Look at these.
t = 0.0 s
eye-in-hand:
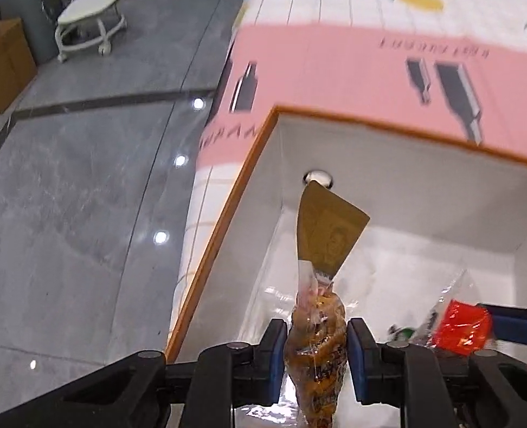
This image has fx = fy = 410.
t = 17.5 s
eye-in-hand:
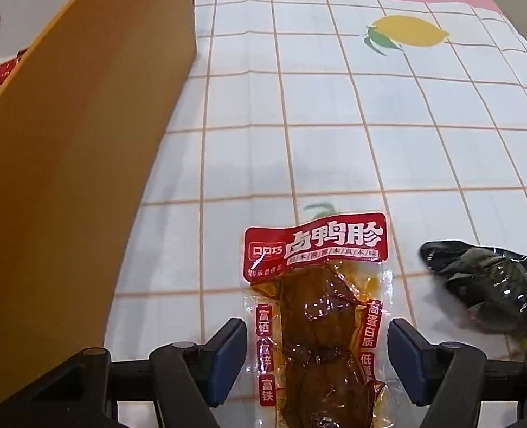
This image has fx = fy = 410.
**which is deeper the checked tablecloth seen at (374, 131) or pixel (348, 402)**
checked tablecloth seen at (374, 131)

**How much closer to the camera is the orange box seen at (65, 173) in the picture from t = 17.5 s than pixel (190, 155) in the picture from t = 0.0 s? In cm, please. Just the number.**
84.5

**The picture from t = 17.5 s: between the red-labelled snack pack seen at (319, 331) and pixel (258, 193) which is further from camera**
pixel (258, 193)

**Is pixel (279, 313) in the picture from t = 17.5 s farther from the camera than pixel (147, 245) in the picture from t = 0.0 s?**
nope

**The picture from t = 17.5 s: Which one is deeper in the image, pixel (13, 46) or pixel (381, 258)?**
pixel (13, 46)

